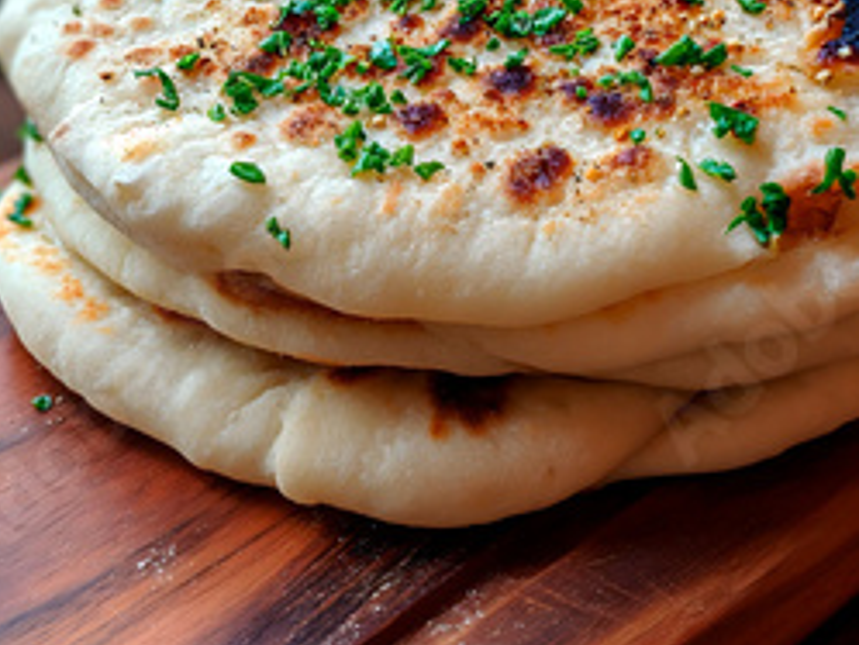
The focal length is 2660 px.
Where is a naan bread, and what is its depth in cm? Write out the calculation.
Position in the image: (312, 405)
Edge pixels: (8, 315), (608, 474)
Size in the image = sqrt((608 - 8)**2 + (474 - 315)**2) = 621 px
True size ~ 12.2 cm
Depth = focal length * true size / size in the image = 2660 * 12.2 / 621 = 52.3 cm
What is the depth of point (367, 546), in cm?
51.8
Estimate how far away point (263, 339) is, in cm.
52.1
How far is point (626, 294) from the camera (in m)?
0.501
